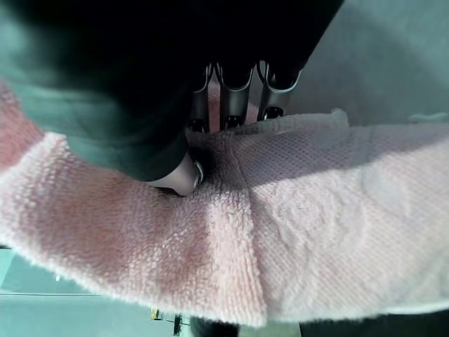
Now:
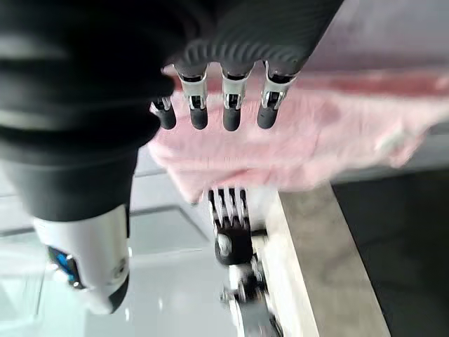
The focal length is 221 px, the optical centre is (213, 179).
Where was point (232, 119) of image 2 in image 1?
moved
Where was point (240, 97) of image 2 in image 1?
moved
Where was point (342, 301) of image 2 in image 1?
out of view
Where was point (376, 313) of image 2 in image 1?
out of view
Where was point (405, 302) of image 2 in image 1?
out of view
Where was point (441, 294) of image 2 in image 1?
out of view
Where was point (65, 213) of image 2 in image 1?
on the gripper
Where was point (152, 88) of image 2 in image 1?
on the gripper
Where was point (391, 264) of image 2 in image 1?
out of view
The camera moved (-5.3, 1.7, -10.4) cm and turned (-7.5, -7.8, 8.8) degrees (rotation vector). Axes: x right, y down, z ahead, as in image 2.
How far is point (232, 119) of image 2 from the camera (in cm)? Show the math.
Same point in image 1: it moved, so can't triangulate
Depth ≈ 17.8 cm
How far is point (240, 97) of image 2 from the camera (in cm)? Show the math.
Same point in image 1: it moved, so can't triangulate
Depth ≈ 16.0 cm
